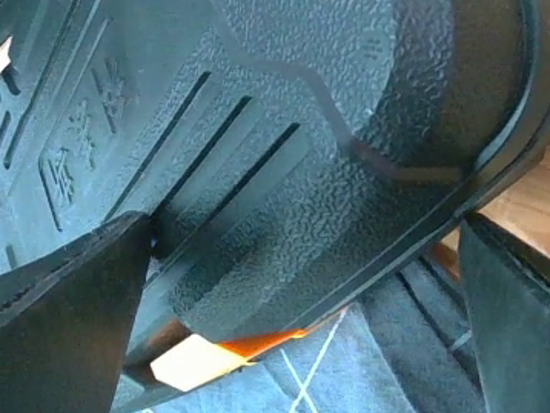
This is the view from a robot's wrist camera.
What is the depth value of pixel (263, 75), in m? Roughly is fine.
The estimated depth of pixel (263, 75) from the camera is 0.11 m.

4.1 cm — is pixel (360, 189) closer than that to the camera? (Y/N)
N.

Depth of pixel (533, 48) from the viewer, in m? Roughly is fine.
The camera is separated from pixel (533, 48) by 0.09 m.

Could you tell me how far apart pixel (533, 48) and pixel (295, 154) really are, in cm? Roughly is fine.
Measured point to point, pixel (533, 48) and pixel (295, 154) are 4 cm apart.

